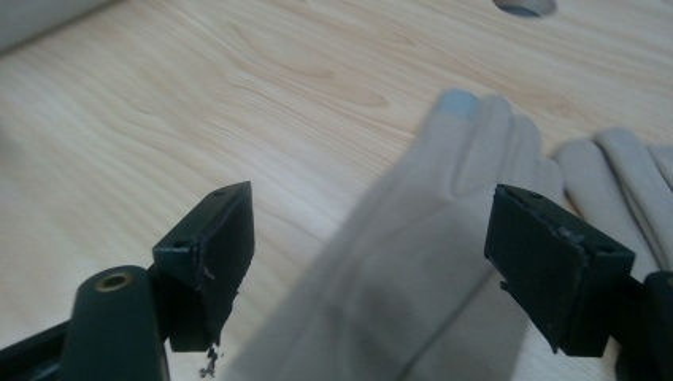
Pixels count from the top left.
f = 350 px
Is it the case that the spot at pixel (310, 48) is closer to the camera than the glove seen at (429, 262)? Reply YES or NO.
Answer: NO.
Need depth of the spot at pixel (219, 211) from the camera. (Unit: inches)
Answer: 3.1 in.
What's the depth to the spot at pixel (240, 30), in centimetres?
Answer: 25.5 cm.
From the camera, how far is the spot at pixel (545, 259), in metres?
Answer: 0.076 m.
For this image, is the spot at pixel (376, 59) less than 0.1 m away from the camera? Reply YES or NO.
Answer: NO.
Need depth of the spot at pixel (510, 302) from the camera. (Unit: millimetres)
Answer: 145 mm.
